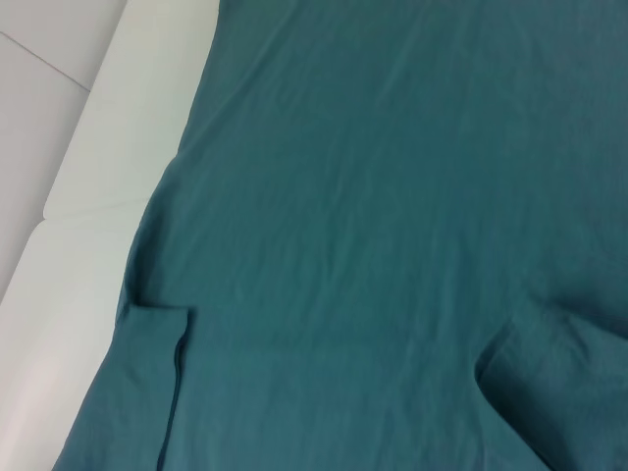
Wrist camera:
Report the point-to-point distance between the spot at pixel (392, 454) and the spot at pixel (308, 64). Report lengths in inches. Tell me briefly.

15.4 inches or so.

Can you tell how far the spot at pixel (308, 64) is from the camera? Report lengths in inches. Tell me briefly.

About 23.4 inches from the camera.

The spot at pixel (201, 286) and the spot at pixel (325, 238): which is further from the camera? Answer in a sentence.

The more distant is the spot at pixel (201, 286).

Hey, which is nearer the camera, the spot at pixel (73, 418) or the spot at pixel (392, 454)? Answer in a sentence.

I'd say the spot at pixel (392, 454).

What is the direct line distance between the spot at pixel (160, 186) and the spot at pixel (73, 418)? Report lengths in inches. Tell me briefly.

Just about 10.1 inches.

